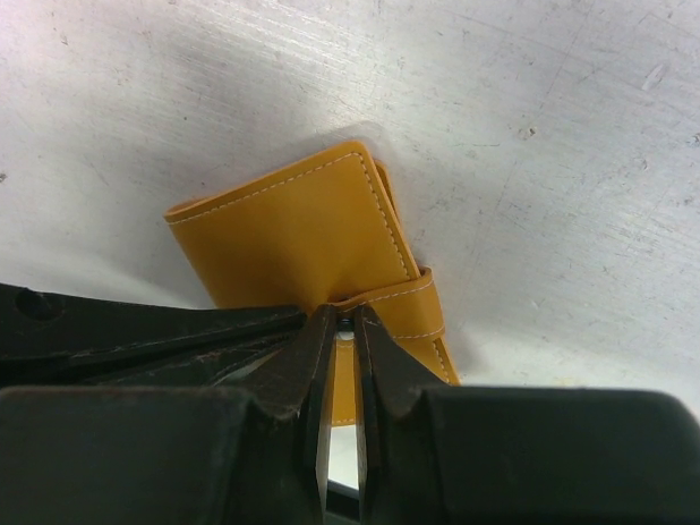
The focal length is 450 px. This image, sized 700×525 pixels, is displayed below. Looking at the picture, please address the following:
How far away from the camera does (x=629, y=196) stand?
12.8 centimetres

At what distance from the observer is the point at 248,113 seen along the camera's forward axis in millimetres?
135

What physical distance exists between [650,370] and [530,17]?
0.128m

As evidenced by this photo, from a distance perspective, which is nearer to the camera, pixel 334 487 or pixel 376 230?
pixel 376 230

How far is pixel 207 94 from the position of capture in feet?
0.440

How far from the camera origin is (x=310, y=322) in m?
0.123

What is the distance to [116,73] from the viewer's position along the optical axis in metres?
0.136

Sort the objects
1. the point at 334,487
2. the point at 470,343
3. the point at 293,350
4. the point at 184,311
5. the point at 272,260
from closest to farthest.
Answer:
the point at 293,350 < the point at 184,311 < the point at 272,260 < the point at 470,343 < the point at 334,487

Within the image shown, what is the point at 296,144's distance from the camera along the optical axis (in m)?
0.138

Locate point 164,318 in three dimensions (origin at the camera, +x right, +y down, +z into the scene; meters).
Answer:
(-0.048, 0.014, 0.115)

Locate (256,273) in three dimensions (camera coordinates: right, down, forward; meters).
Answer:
(-0.031, 0.004, 0.150)

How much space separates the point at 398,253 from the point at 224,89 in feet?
0.237

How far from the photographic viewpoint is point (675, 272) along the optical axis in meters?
0.138

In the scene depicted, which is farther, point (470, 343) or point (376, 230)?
point (470, 343)

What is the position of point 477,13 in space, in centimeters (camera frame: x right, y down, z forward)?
(3.2, -6.3, 11.0)

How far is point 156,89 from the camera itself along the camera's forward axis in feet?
0.446

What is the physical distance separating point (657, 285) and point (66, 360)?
0.542 feet

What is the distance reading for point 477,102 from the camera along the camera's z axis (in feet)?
0.399

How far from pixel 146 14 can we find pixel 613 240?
153 mm

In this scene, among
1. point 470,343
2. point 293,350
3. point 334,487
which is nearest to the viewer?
point 293,350

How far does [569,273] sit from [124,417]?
143mm

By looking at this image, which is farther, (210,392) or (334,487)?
(334,487)

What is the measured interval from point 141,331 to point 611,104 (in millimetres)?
133
